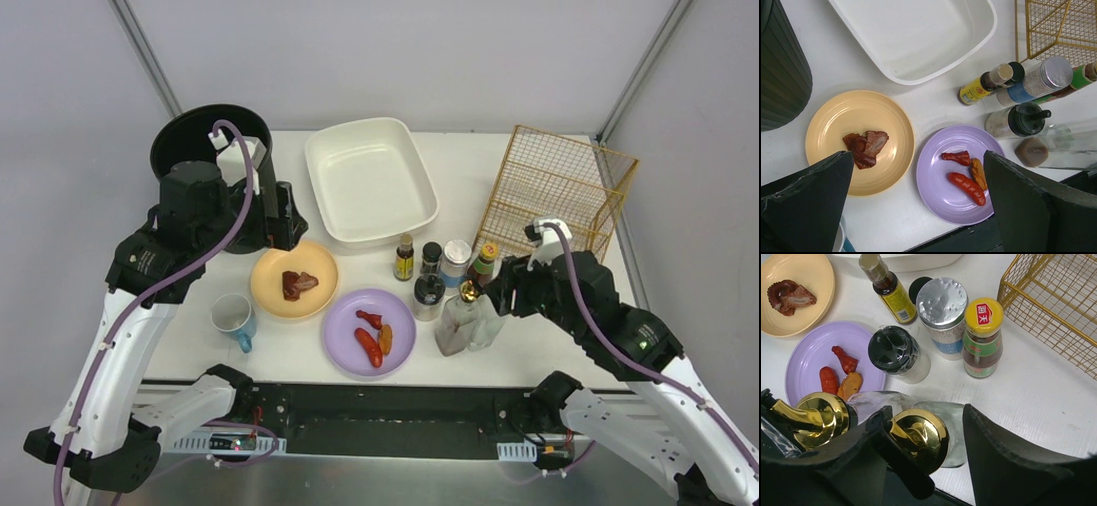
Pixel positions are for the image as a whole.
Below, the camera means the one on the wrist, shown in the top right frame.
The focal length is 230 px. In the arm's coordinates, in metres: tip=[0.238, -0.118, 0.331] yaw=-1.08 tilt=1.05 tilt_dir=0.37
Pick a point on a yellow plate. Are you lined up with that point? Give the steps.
Yellow plate: at (830, 116)
Going straight down, the gripper lands at: (885, 161)
Offset right in the image ~ -0.106 m
Offset up in the image ~ 0.084 m
Image right, in the arm's axes = (cos(yaw), sin(yaw)) = (cos(-1.08), sin(-1.08)) = (0.471, -0.882)
Image up, in the arm's axes = (-sin(yaw), cos(yaw)) = (0.882, 0.471)
Move = offset right * image right + offset up * image up = -0.106 * (0.471, -0.882) + 0.084 * (0.882, 0.471) = (0.024, 0.133) m
Target = tip + move = (0.238, -0.118) + (0.024, 0.133) = (0.262, 0.015) m
Distance to move = sqrt(0.024**2 + 0.133**2) = 0.135 m
Lined up (within 0.02 m)? 0.135 >= 0.02, so no
